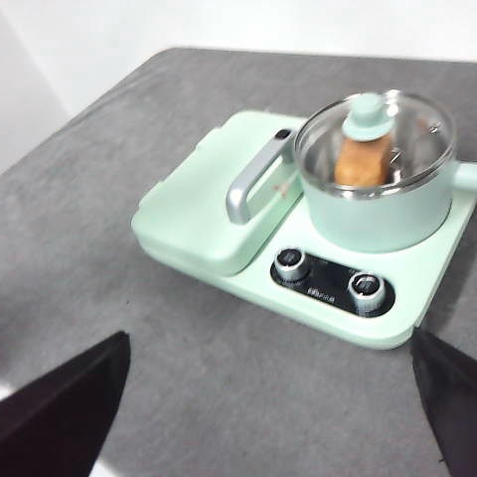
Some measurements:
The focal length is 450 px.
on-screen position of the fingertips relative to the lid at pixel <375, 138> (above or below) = below
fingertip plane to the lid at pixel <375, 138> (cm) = 33
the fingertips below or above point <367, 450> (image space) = above
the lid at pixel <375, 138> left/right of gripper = right
